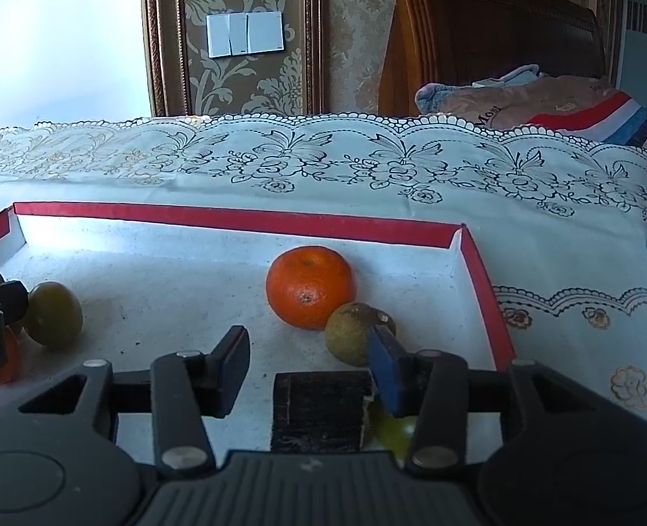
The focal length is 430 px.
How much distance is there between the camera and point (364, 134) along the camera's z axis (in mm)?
465

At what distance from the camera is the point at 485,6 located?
44.37 inches

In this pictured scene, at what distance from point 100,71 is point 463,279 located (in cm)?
79.6

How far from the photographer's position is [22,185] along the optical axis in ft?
1.18

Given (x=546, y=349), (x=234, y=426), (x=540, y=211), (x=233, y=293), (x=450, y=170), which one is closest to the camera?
(x=234, y=426)

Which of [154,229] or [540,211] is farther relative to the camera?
[540,211]

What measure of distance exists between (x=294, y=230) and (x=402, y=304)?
7.4 centimetres

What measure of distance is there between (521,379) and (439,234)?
0.542ft

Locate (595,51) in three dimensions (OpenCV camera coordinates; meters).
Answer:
(1.510, -1.122, 1.786)

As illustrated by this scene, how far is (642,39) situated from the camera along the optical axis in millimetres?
2213

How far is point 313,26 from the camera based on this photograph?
34.48 inches

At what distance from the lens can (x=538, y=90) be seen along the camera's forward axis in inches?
44.10

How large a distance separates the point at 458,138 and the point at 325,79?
2.127ft

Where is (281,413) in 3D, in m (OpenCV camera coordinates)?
(-0.013, 0.049, 0.132)

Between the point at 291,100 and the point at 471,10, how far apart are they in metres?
0.68

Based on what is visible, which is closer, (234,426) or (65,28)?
(234,426)

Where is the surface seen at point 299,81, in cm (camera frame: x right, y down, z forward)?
(-5.5, -41.9, 92.7)

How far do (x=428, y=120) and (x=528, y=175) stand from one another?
14.7cm

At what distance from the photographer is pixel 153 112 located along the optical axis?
0.75 m

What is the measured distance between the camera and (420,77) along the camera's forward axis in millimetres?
1016

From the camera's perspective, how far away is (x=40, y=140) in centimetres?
49.2

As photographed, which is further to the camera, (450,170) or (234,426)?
(450,170)

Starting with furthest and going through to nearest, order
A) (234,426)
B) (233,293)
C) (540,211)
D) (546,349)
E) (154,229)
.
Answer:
(540,211)
(154,229)
(233,293)
(546,349)
(234,426)
